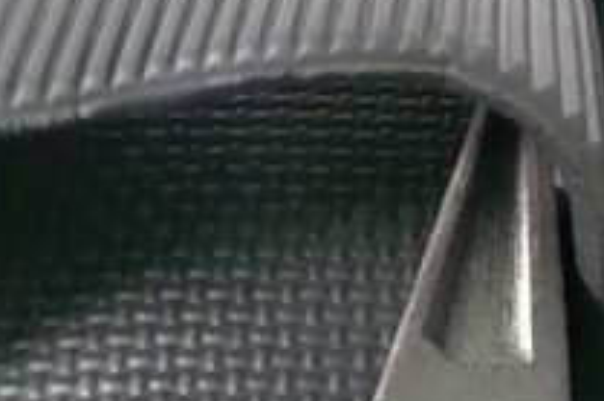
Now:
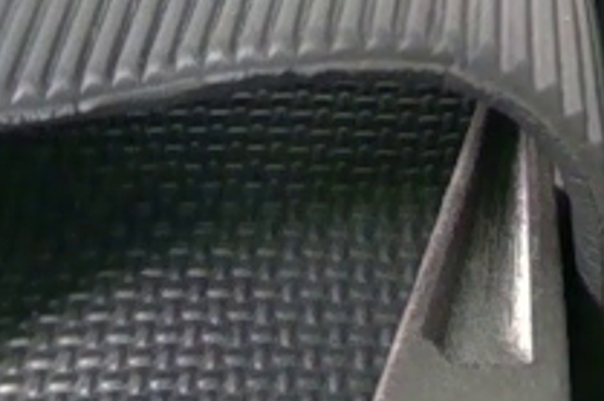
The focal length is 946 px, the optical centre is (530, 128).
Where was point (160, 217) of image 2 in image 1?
moved
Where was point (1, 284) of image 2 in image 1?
on the gripper
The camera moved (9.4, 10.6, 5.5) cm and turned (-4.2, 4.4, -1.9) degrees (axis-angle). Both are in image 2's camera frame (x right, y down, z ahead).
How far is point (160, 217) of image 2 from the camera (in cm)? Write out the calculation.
Same point in image 1: it moved, so can't triangulate
Depth by eye ≈ 12.2 cm
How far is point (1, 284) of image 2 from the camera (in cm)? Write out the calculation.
Same point in image 1: it moves with the camera, so can't triangulate
Depth by eye ≈ 10.8 cm
